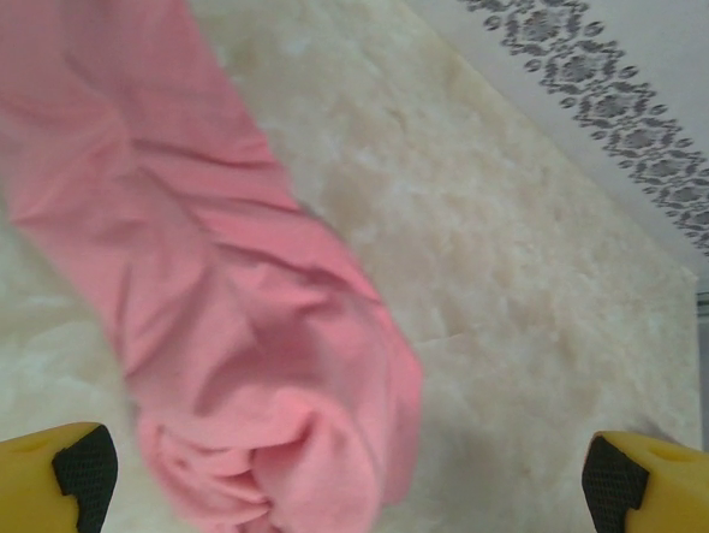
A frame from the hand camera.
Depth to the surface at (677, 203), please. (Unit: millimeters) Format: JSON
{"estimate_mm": 569}
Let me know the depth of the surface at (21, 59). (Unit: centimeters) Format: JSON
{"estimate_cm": 22.4}
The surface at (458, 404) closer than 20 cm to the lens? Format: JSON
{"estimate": false}
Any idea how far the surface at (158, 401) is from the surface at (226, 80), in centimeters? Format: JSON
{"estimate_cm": 19.4}
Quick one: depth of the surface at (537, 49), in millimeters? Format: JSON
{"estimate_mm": 425}
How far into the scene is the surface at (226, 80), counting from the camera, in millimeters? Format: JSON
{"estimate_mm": 290}
